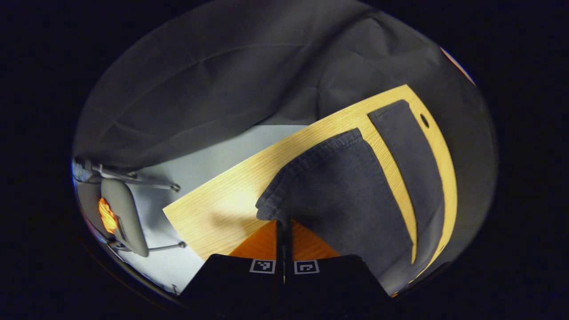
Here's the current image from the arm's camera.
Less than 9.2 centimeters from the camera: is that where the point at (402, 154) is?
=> no
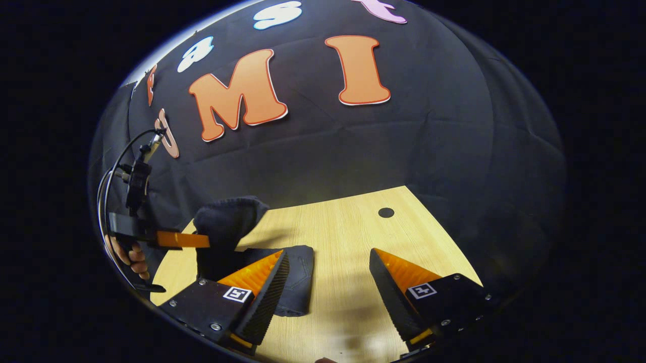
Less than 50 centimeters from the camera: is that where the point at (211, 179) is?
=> no
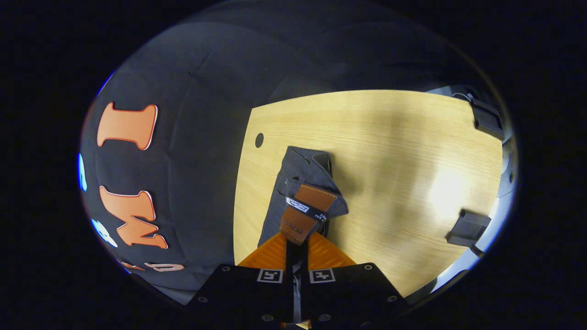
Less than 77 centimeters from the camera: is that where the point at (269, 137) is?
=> yes
